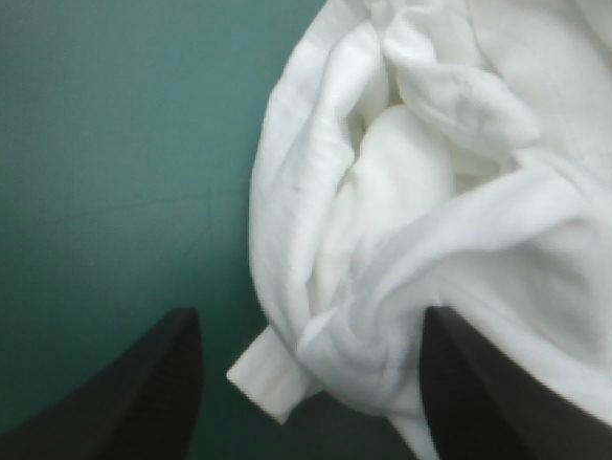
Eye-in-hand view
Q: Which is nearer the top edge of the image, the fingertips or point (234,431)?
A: The fingertips
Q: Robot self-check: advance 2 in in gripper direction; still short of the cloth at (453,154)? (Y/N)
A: N
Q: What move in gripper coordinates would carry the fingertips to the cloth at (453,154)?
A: Right: 3.7 cm, up: 3.6 cm and forward: 3.4 cm
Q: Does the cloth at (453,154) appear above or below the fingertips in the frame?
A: Above
